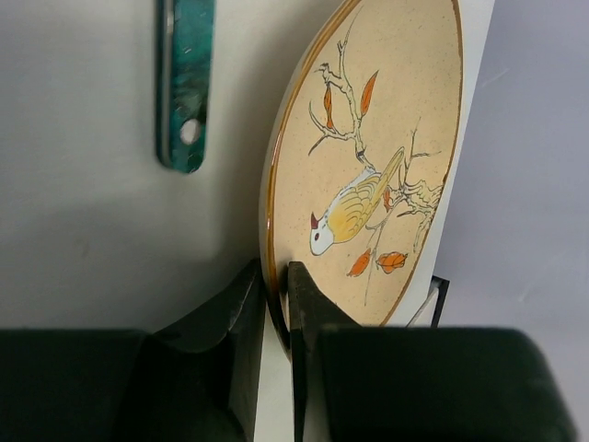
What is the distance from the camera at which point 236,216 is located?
12.9 centimetres

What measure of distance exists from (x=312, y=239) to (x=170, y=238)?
71mm

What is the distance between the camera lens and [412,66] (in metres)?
0.185

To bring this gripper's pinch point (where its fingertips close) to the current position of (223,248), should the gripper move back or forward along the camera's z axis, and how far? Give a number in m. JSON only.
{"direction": "back", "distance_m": 0.021}

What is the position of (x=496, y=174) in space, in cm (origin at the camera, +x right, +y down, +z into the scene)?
(25.4, -6.5, 44.0)

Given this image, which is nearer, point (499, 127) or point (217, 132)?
point (217, 132)

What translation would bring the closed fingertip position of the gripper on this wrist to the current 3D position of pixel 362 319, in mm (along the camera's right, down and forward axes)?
(50, 40, 72)

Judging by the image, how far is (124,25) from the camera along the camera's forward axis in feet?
0.262

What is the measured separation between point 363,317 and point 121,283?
6.28 inches

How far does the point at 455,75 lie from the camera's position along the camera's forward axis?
0.707ft

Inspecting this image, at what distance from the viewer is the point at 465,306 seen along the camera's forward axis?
20.18 inches

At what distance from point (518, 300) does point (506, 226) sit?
4.03 inches

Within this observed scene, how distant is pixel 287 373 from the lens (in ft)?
0.652

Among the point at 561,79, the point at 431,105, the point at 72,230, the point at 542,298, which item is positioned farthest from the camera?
the point at 542,298

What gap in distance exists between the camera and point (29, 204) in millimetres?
75

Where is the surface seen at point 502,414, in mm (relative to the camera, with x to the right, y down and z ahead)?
(17, 15, 29)

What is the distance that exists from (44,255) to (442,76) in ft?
0.704

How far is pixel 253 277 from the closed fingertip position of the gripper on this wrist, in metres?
0.030

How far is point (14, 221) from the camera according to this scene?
0.073 meters

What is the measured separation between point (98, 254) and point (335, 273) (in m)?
0.124

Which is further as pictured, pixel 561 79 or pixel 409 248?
pixel 561 79

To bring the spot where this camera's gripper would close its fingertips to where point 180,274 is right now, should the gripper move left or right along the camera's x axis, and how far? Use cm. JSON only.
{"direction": "left", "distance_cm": 3.0}

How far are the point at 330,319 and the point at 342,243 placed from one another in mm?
104

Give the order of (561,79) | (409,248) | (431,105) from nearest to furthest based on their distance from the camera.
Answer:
(431,105) < (409,248) < (561,79)

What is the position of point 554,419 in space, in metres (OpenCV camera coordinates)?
(0.021, 0.016, 0.029)

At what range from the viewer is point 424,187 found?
24.1 centimetres

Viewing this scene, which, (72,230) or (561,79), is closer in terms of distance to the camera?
(72,230)
